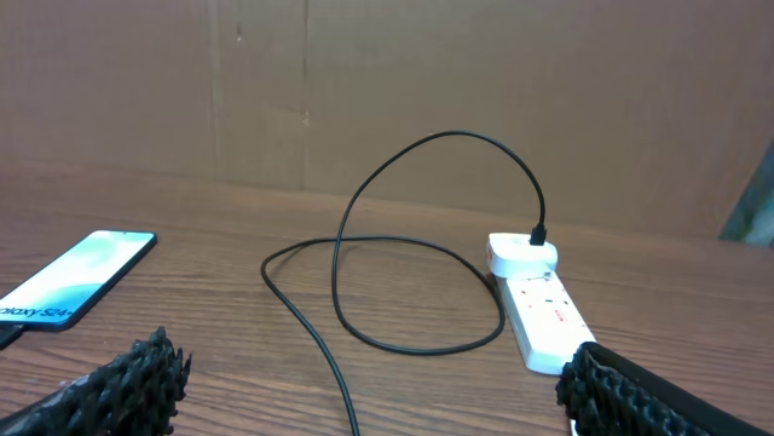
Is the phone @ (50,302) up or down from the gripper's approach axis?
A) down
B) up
A
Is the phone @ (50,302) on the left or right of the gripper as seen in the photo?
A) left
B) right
A
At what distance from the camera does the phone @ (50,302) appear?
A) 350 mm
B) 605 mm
A
